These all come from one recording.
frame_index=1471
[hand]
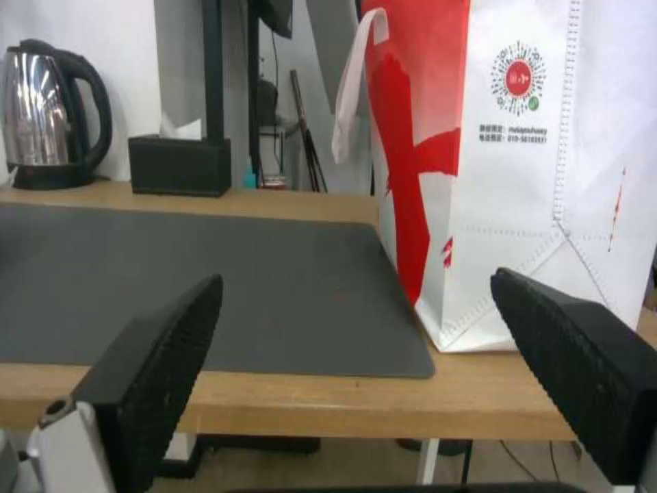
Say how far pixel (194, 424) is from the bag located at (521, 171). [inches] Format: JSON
{"answer_in": 11.9}
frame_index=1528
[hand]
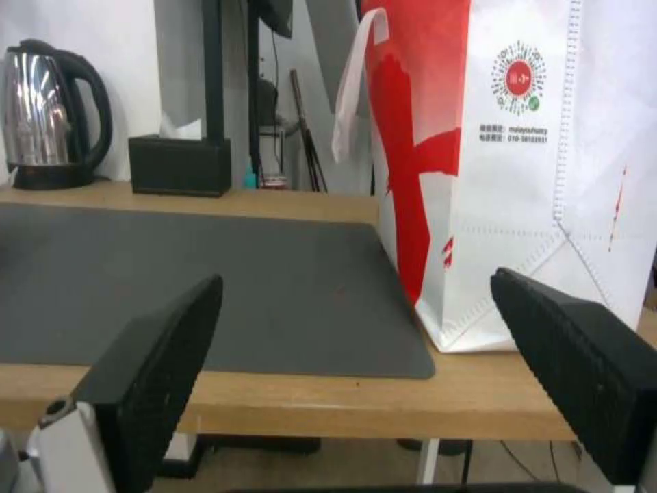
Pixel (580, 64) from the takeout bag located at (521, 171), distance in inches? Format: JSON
{"answer_in": 3.0}
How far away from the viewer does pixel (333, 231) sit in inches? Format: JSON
{"answer_in": 24.5}
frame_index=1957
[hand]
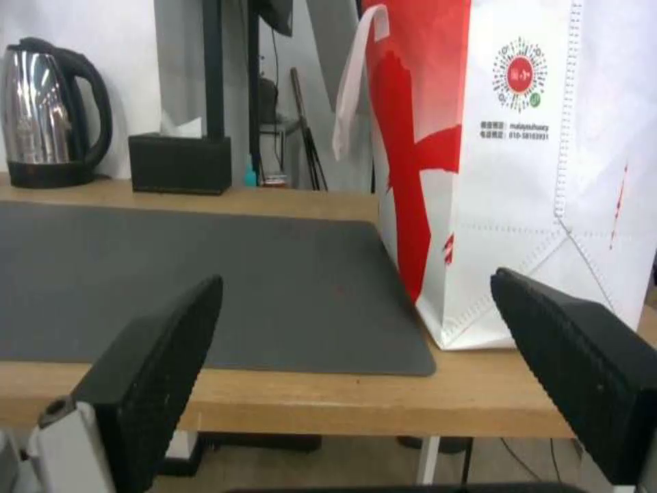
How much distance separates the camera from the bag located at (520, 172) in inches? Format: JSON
{"answer_in": 11.1}
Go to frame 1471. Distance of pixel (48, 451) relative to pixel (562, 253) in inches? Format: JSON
{"answer_in": 13.6}
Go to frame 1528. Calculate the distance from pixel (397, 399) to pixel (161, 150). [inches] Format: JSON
{"answer_in": 27.4}
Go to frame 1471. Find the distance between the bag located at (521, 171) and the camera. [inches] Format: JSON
{"answer_in": 11.1}
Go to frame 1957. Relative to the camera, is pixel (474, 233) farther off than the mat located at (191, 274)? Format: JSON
{"answer": false}
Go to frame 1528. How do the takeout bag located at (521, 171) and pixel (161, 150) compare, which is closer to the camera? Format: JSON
{"answer": "takeout bag located at (521, 171)"}
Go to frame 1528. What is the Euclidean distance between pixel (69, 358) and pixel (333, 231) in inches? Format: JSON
{"answer_in": 16.4}
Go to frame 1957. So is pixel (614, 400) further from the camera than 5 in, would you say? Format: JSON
{"answer": false}
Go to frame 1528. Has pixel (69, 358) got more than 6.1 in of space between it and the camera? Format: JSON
{"answer": true}
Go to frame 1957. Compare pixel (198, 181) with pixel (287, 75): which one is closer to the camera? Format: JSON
{"answer": "pixel (198, 181)"}
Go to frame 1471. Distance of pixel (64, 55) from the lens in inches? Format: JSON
{"answer_in": 29.0}
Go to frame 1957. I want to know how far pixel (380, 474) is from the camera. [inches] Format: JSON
{"answer_in": 48.5}
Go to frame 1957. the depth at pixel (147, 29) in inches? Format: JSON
{"answer_in": 31.3}
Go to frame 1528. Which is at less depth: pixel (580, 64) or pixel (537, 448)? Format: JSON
{"answer": "pixel (580, 64)"}
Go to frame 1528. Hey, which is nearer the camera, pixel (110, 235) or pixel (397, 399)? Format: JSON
{"answer": "pixel (397, 399)"}
